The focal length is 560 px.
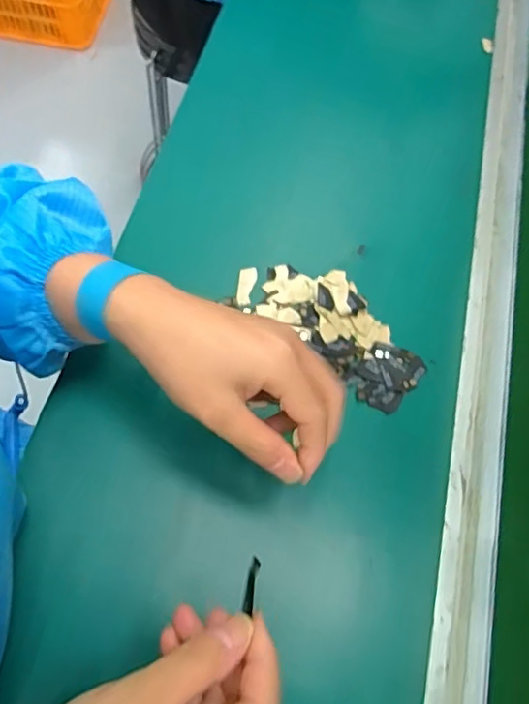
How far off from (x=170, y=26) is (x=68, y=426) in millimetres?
778

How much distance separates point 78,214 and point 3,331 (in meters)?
0.097

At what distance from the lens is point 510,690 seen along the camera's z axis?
0.426 metres

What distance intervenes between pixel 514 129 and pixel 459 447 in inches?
13.88

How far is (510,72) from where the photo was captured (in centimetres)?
60.5

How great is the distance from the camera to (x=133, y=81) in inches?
65.99

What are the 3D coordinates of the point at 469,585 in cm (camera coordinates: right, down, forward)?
(13.6, 15.7, 38.1)

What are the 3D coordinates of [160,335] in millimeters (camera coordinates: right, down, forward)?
(-59, -9, 307)

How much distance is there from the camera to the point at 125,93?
5.534 feet

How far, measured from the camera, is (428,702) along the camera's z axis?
1.160ft

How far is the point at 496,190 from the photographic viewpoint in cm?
52.7

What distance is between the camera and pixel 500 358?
0.467 m

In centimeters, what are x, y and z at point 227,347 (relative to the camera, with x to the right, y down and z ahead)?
(-2.1, -0.3, 30.3)

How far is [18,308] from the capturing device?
33.1 cm

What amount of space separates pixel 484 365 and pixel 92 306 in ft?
1.037

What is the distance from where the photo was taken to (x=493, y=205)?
1.702 ft
